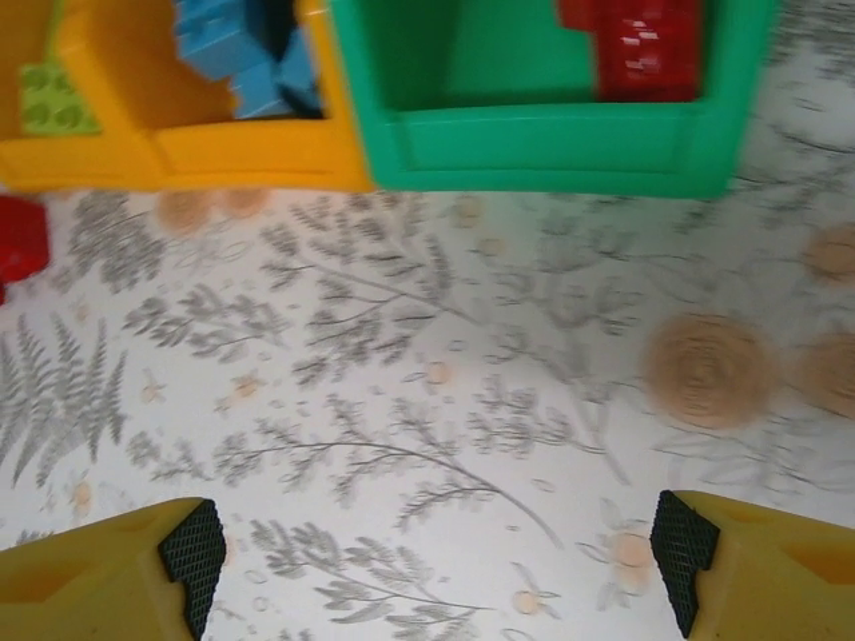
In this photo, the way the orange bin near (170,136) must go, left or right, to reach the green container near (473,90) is right.
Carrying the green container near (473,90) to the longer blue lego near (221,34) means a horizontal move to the left in the frame.
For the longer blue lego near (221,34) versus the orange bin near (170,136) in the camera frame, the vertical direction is up.
